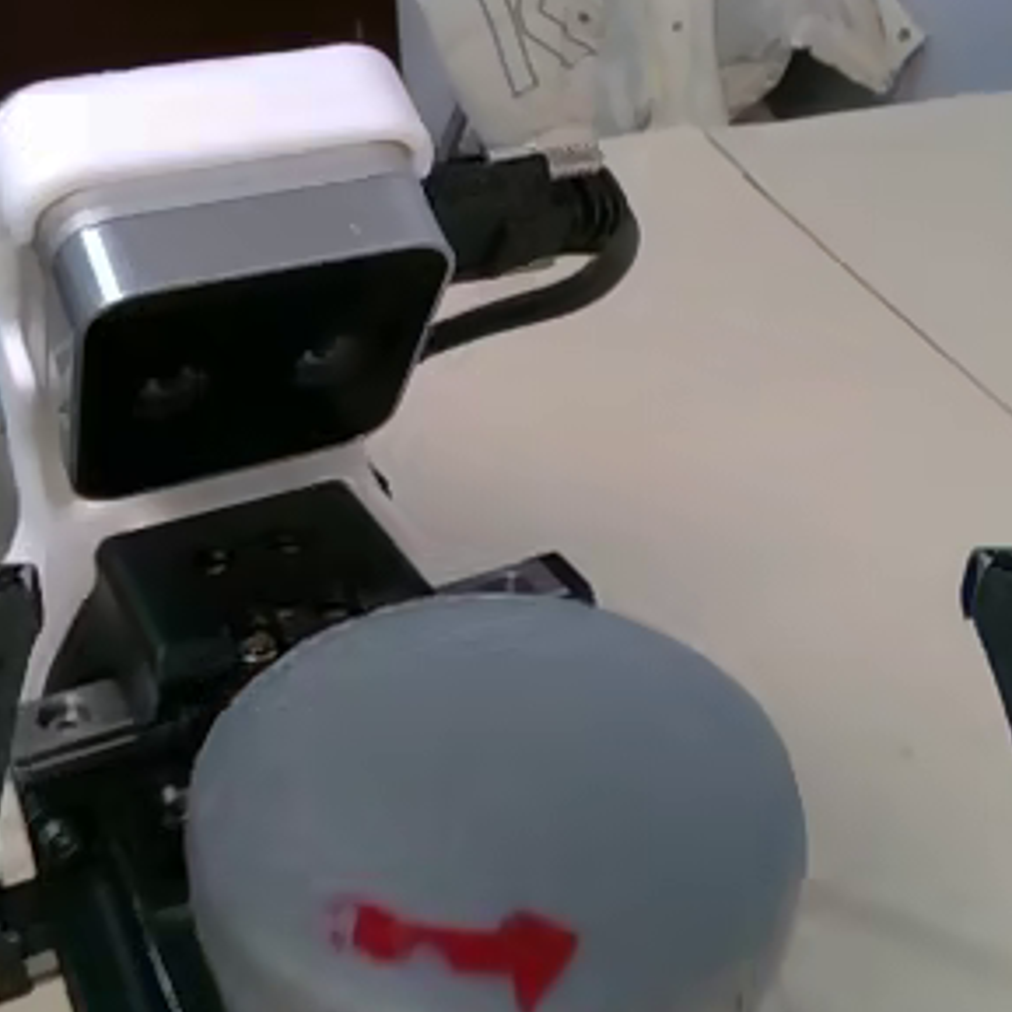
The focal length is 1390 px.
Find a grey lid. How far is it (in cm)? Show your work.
Location: (520, 793)
Opposite edges: (190, 854), (803, 854)
Span in pixels = 803 - 190 = 613 px
Actual span: about 4.4 cm
Distance = focal length * actual span / span in pixels = 1390 * 4.4 / 613 = 10.0 cm
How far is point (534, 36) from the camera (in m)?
1.418
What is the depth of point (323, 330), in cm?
14.5
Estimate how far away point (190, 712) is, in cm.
15.2
